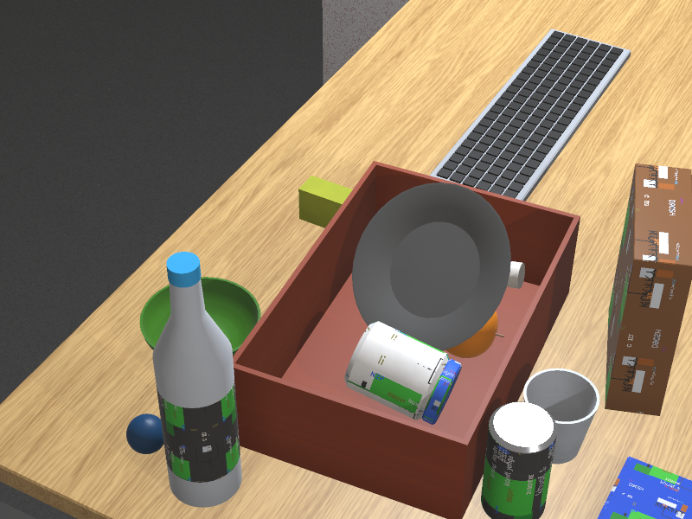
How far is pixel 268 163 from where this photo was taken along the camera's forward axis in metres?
1.795

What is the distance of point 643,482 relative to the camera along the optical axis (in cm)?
134.1

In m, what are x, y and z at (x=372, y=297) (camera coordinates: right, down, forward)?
(0.030, 0.044, 1.509)

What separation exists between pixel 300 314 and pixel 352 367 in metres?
0.117

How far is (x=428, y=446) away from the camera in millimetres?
1285

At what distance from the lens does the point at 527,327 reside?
1.391 m

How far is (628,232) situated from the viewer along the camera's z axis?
4.649 feet

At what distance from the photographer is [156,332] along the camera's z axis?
5.000 feet

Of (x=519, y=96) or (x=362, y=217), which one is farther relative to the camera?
(x=519, y=96)

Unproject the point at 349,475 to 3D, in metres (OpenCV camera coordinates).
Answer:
(0.003, 0.224, 1.367)

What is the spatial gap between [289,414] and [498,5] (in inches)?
39.42

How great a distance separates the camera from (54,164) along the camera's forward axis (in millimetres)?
3294

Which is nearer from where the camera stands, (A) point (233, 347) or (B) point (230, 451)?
(B) point (230, 451)

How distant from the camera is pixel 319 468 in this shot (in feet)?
4.529

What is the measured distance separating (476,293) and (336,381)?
0.186 metres

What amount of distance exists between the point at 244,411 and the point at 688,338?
0.538m

